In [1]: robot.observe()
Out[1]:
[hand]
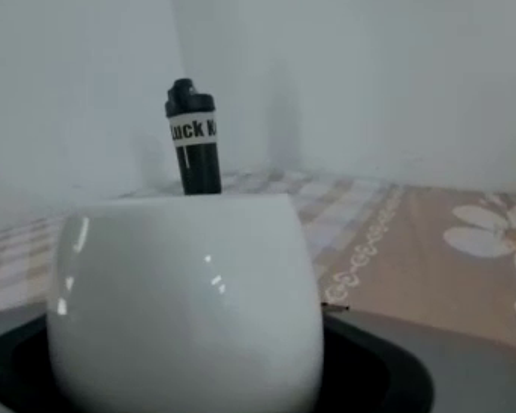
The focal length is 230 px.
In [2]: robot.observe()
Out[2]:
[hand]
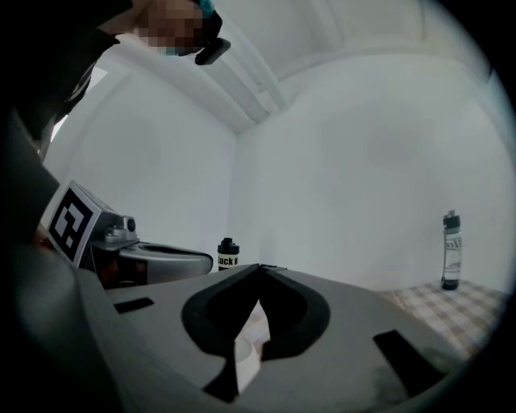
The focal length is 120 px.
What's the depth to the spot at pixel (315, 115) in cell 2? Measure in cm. 60.1
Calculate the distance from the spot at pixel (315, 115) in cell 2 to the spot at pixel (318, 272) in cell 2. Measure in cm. 85.0
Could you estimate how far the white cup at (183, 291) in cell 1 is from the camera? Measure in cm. 4.9
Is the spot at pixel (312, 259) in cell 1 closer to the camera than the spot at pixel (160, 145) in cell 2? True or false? true
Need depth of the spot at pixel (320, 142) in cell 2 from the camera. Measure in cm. 55.8
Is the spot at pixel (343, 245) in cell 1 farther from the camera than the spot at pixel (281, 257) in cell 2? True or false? false
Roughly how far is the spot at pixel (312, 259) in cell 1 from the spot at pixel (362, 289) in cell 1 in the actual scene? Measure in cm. 5.4
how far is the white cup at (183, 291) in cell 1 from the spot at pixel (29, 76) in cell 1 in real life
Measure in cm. 64.3
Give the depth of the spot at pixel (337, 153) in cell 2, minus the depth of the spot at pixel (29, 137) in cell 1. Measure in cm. 16.0
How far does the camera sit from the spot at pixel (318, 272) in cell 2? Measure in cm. 44.4
